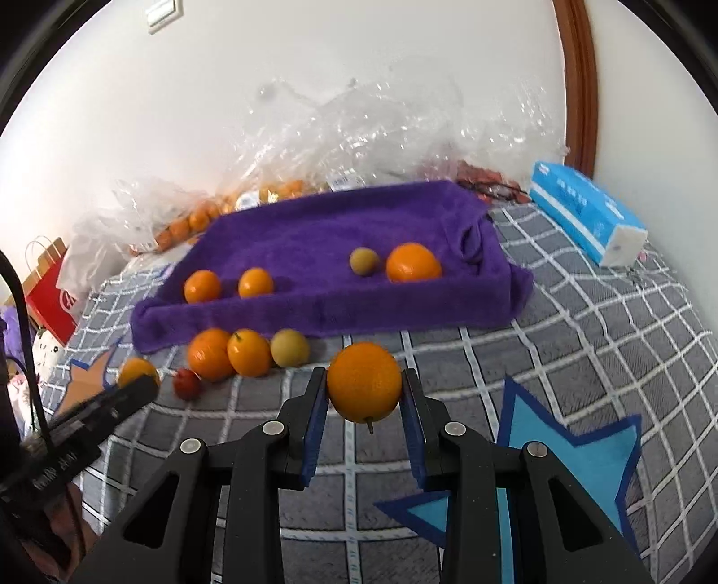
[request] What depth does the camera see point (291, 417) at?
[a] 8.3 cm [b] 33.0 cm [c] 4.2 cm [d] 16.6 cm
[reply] a
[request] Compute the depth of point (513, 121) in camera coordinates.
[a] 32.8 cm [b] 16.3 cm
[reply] a
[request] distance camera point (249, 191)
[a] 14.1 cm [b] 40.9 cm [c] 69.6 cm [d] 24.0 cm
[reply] b
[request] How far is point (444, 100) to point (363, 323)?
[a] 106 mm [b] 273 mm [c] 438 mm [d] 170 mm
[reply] b
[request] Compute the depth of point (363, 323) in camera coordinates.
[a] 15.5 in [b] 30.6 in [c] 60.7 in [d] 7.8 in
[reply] d
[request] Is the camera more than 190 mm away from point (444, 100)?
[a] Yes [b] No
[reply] a
